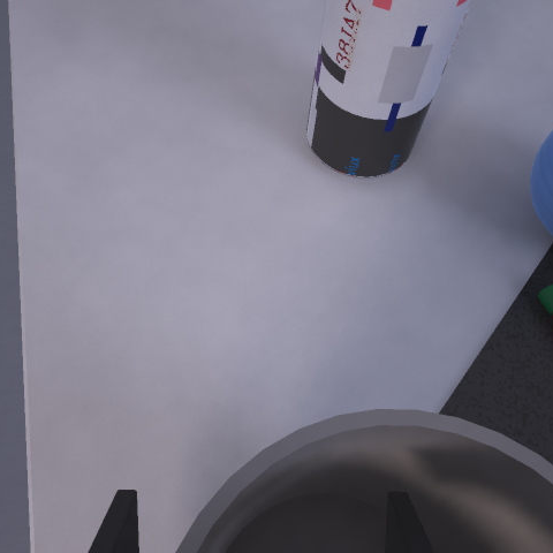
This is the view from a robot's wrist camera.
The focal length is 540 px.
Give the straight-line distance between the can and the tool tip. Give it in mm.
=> About 166 mm
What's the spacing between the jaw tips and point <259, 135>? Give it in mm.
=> About 206 mm
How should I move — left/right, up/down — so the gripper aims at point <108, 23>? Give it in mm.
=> Left 88 mm; up 157 mm
